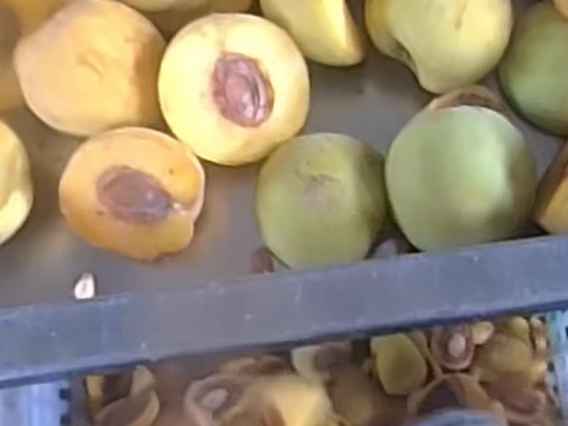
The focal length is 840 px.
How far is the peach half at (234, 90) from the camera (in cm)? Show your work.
Opposite edges: (157, 89), (311, 89)
Actual size ≈ 6.7 cm
Size in the image = 311 − 157 = 154 px
Depth = focal length × actual size ÷ size in the image = 840 × 6.7 ÷ 154 = 36.5 cm
